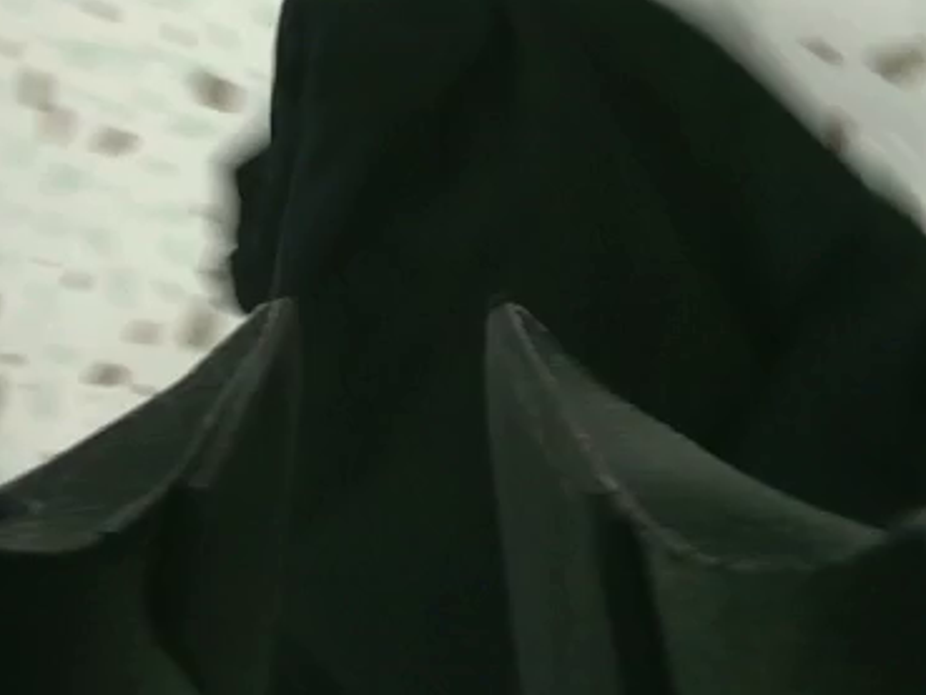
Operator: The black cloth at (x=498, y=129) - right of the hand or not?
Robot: yes
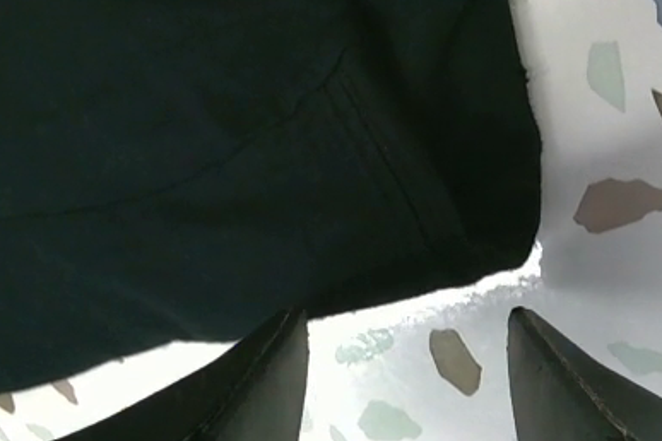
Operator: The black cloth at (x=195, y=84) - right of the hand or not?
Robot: no
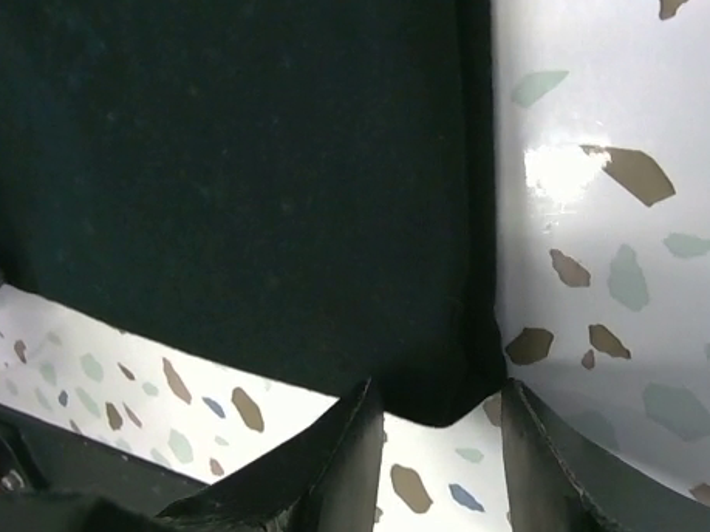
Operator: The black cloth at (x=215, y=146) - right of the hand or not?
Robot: no
